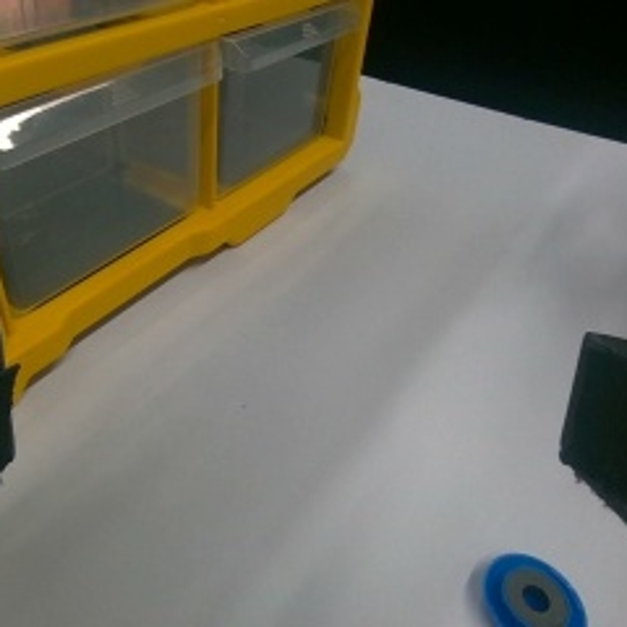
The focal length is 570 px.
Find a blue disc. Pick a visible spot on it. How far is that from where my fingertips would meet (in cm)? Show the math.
Where the fingertips would meet: pixel (286, 345), depth ≈ 11.2 cm
Blue disc: pixel (529, 594), depth ≈ 16.7 cm
Forward = object depth - fingertip depth = 16.7 - 11.2 = 5.5 cm
Right of the fingertips ≈ 7.8 cm
Down from the fingertips ≈ 7.7 cm
Total distance = √(forward² + right² + down²) = √(5.5² + 7.8² + 7.7²) = 12.3 cm
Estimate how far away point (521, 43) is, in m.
0.466
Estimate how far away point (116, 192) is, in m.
0.233
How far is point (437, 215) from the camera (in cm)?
34.1
